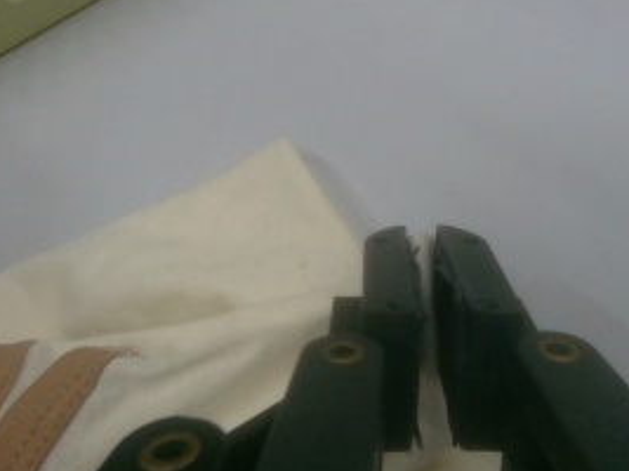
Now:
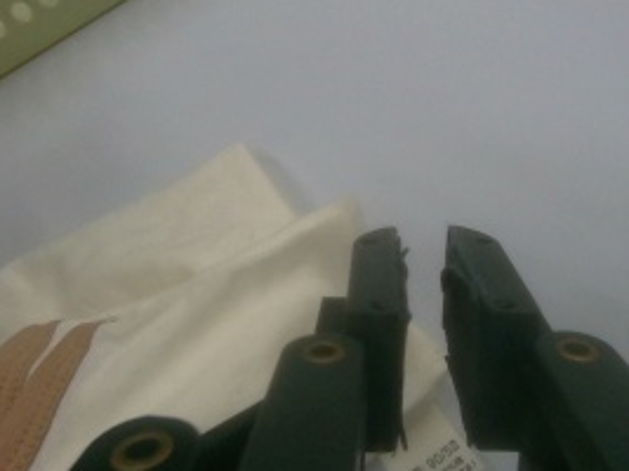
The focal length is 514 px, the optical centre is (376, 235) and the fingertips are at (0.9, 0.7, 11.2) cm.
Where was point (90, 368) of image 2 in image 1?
[97, 413]
